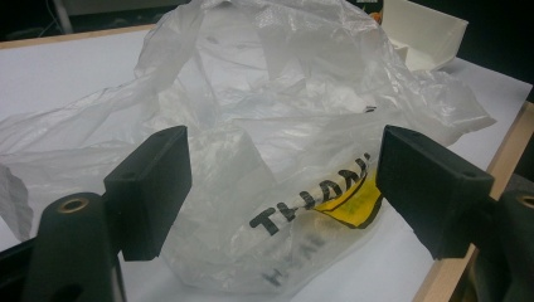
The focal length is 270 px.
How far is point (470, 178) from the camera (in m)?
0.07
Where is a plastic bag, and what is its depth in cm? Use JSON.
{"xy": [306, 96], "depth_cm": 33.6}
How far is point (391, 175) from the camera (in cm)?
10.2
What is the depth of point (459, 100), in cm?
21.8
